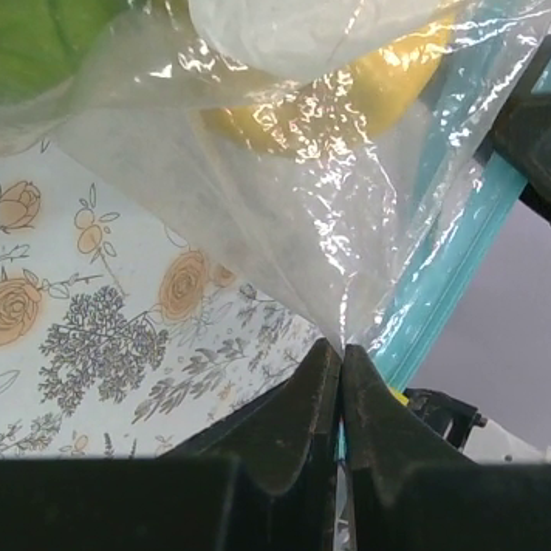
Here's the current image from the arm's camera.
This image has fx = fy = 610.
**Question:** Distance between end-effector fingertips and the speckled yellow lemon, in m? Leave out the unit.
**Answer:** 0.06

